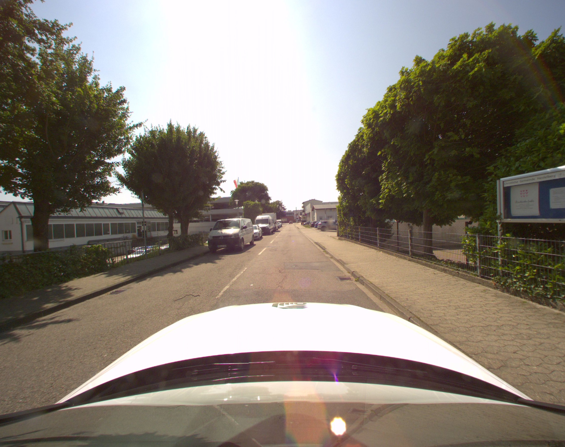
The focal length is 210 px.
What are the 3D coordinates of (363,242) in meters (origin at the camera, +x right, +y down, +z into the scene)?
(4.66, 1.21, 12.72)

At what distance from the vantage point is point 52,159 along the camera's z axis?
22.4 ft

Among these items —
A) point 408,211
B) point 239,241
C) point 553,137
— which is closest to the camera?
point 553,137

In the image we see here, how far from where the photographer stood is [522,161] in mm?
3642

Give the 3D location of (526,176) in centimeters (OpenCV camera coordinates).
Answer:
(395, -74, 348)

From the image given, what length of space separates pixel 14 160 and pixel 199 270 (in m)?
6.03

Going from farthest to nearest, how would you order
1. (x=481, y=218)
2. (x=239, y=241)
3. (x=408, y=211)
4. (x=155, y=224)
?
(x=155, y=224)
(x=239, y=241)
(x=408, y=211)
(x=481, y=218)

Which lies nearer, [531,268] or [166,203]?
[531,268]

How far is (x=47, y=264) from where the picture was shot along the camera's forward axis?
234 inches

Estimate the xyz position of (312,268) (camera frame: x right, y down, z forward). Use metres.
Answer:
(0.85, 1.52, 7.04)

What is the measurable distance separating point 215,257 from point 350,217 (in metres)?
8.54

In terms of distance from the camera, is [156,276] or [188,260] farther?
[188,260]

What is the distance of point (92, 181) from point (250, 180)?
44439mm

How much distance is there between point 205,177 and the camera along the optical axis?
42.1 ft

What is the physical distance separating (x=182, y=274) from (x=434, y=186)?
799cm

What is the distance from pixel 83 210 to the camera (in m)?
8.07

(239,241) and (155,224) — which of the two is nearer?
(239,241)

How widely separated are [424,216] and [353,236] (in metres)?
6.08

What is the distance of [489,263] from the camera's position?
165 inches

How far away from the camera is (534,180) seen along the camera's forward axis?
3371mm

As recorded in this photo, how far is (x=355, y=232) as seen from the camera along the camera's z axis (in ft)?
41.9

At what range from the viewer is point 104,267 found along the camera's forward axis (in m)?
7.67

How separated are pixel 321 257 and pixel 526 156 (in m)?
6.74
